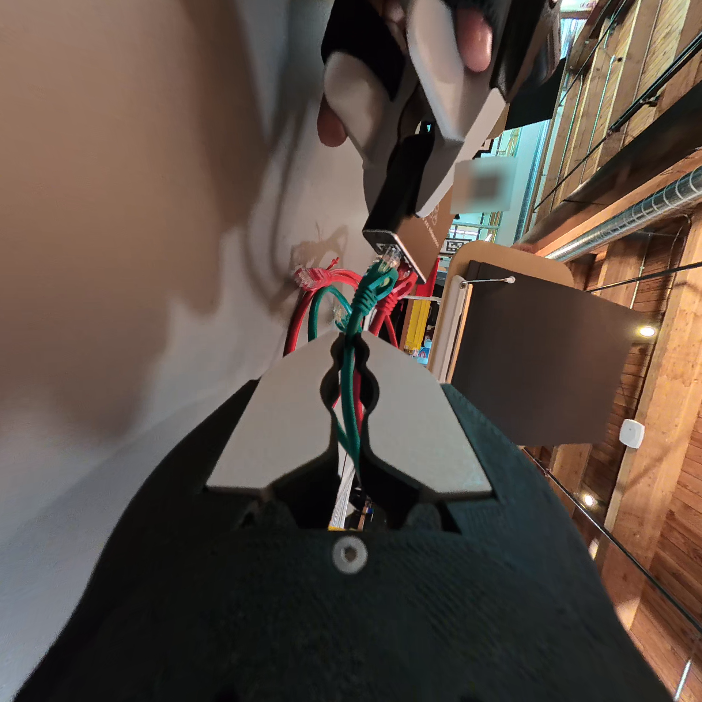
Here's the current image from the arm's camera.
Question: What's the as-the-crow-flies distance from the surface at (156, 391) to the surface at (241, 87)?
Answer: 11.8 cm

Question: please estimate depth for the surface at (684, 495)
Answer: 268.4 cm

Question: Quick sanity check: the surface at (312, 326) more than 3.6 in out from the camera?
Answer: Yes

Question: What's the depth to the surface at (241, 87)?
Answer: 11.3 cm

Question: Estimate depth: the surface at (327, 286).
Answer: 22.8 cm

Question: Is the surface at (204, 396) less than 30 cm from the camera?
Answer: Yes

